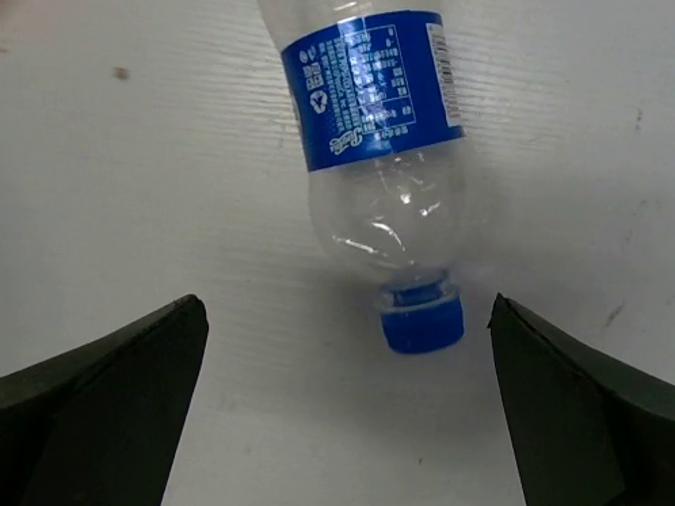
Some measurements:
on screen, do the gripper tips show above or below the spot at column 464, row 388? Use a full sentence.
The gripper tips appear above the spot at column 464, row 388 in the photo.

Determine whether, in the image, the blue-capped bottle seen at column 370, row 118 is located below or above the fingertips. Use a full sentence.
In the image, the blue-capped bottle seen at column 370, row 118 is above the fingertips.

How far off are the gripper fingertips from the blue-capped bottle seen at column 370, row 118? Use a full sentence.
The blue-capped bottle seen at column 370, row 118 sits 60 millimetres from the gripper's fingertips.

